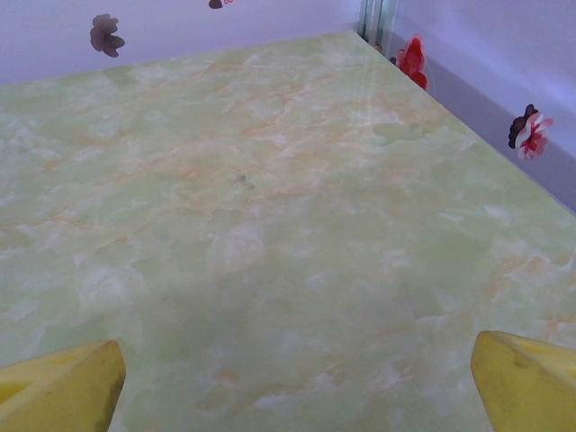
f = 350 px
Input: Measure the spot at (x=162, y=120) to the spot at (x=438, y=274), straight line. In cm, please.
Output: 24.5 centimeters
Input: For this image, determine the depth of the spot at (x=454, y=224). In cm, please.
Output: 21.4 centimeters
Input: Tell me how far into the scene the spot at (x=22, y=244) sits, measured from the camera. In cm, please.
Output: 20.8 centimeters
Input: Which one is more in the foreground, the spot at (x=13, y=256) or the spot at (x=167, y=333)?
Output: The spot at (x=167, y=333)
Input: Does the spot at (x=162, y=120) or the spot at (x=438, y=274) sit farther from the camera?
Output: The spot at (x=162, y=120)
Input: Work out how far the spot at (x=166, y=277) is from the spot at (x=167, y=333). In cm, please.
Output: 3.3 centimeters
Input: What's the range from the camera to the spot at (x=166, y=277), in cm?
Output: 19.1 centimeters
